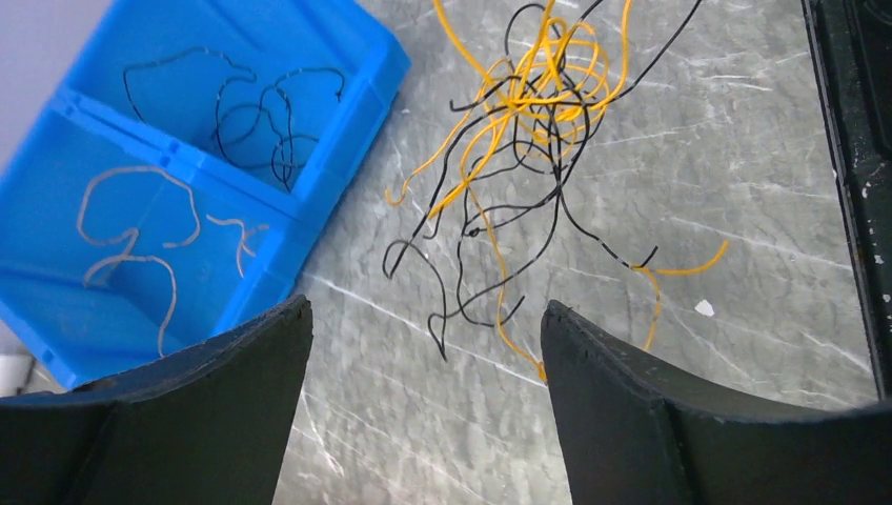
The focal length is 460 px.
- distance from fingertips to the blue bin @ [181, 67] (metres): 0.410
